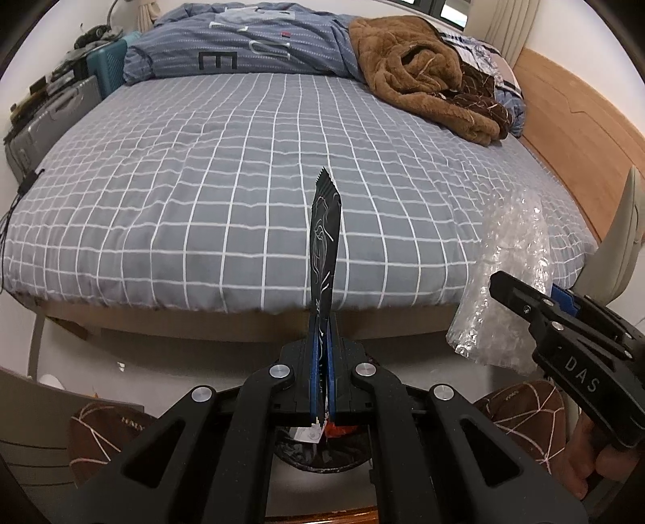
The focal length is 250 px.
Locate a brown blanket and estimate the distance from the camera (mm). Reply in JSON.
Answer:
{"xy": [423, 81], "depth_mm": 636}

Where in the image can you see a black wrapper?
(323,246)

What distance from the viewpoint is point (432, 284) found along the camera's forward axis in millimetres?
314

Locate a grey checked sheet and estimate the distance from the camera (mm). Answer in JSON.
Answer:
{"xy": [242, 181], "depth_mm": 332}

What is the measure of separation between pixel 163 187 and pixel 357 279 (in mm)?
303

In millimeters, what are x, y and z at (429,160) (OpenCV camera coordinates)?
(240, -231, 475)

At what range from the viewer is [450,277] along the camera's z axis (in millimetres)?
322

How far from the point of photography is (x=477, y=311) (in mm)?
139

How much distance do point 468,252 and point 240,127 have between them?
470 mm

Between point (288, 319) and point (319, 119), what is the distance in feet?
1.42

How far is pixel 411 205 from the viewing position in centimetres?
36.0

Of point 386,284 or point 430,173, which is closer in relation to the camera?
point 386,284

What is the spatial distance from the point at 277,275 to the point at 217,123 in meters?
0.38

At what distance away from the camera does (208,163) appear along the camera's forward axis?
1.119 ft

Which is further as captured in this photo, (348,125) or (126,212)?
(348,125)

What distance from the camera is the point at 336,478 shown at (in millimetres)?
484

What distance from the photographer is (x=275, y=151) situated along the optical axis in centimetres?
39.2

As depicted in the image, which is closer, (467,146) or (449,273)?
(449,273)

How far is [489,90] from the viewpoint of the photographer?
0.73 metres

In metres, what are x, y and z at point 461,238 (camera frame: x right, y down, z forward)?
(0.224, -0.041, 0.349)
